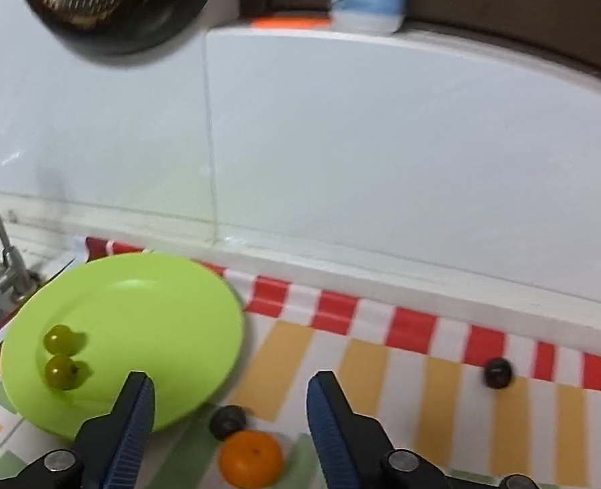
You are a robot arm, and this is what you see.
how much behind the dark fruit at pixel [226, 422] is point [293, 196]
0.106 m
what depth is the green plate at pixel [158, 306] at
0.366 m
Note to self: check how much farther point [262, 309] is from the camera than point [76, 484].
0.326 m
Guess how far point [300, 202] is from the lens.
0.368 m
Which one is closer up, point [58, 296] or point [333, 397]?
point [333, 397]
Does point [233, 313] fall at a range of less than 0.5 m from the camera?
yes
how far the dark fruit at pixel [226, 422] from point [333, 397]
0.187 m
